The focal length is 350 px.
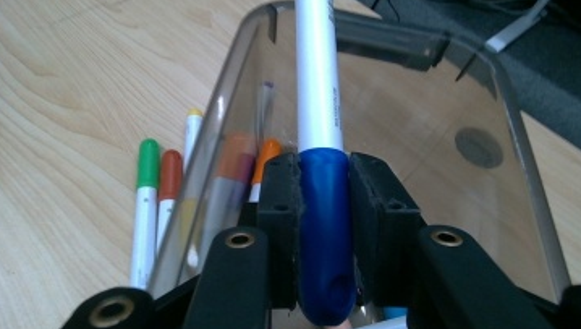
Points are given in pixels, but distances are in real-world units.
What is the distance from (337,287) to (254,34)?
0.162 m

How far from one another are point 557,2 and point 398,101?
2.008m

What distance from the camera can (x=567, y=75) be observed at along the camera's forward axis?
4.797 ft

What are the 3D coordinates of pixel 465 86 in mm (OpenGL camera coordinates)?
(116, 52, -230)

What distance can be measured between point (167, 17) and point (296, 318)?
0.337 m

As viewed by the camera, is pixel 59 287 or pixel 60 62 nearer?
pixel 59 287

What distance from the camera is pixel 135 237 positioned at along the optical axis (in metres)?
0.248

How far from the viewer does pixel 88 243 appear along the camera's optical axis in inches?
9.98

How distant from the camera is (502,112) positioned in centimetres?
19.5

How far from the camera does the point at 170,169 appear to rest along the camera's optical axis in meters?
0.276

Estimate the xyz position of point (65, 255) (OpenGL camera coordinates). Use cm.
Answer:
(-15.7, -6.3, -24.8)

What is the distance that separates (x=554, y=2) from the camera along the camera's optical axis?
5.522 feet

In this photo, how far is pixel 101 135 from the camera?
30.0cm

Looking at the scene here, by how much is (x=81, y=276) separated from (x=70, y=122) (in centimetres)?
13.7

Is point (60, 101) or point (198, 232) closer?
point (198, 232)

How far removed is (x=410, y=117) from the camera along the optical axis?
0.926 ft

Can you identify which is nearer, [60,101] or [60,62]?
[60,101]

